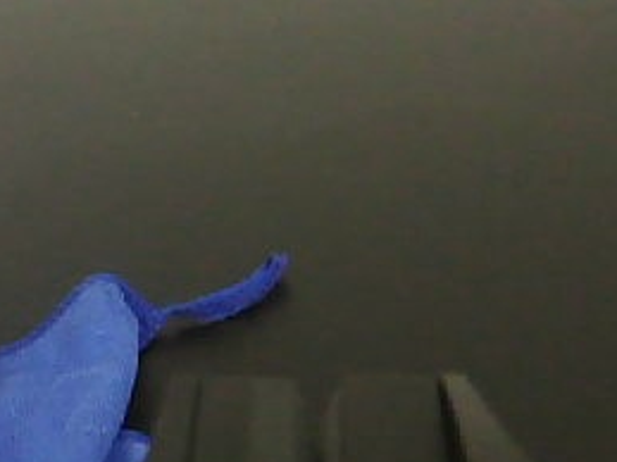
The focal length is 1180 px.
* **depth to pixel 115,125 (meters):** 0.553
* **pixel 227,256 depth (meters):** 0.451
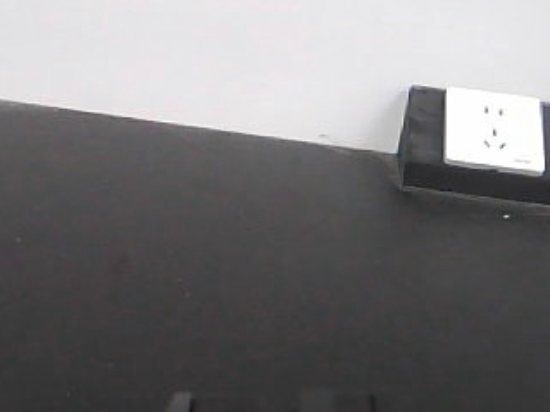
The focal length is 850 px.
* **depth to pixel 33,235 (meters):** 0.563
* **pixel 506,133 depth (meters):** 0.752
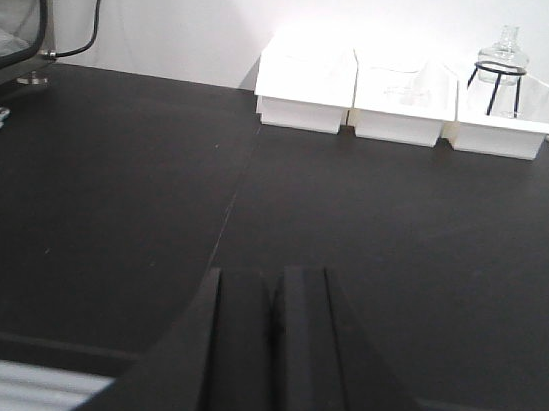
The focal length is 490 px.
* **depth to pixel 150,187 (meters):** 0.567
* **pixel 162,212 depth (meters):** 0.520
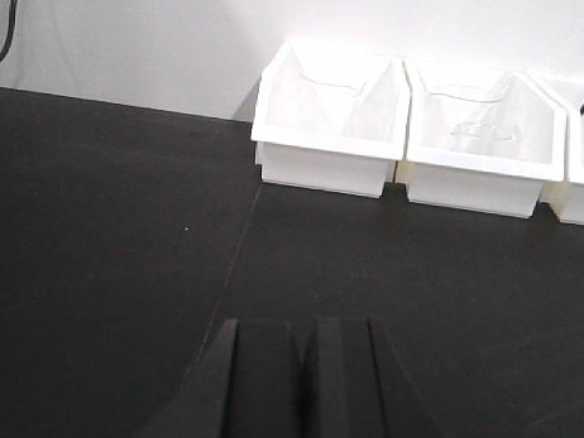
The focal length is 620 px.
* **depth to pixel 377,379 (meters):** 0.095
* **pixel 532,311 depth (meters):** 0.494
